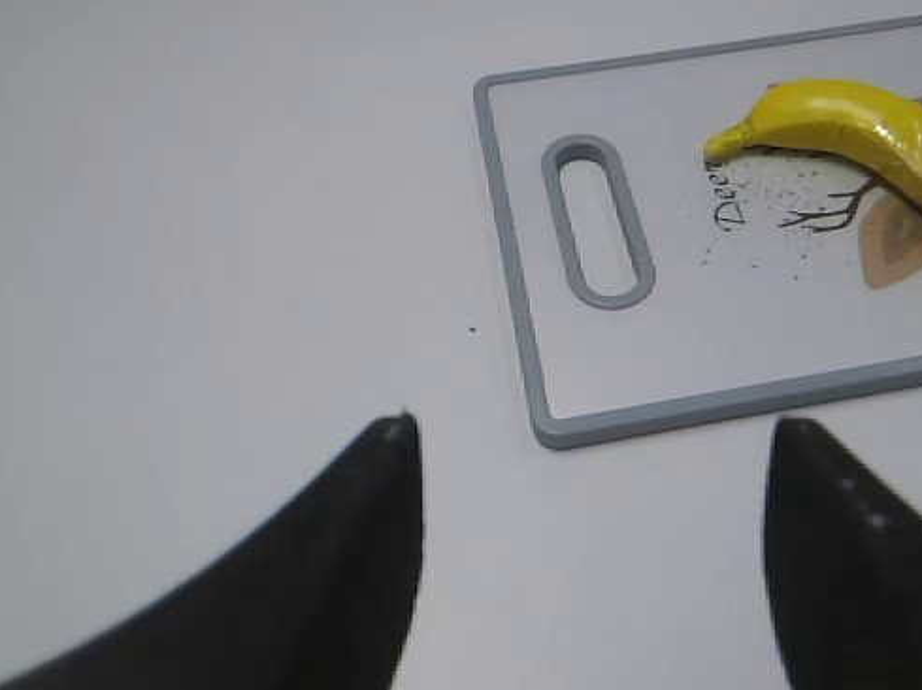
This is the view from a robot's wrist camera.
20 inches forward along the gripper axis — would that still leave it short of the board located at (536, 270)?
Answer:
no
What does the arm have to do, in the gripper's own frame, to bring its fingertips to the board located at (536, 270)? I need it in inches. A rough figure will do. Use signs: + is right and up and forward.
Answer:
-1, -4, 12
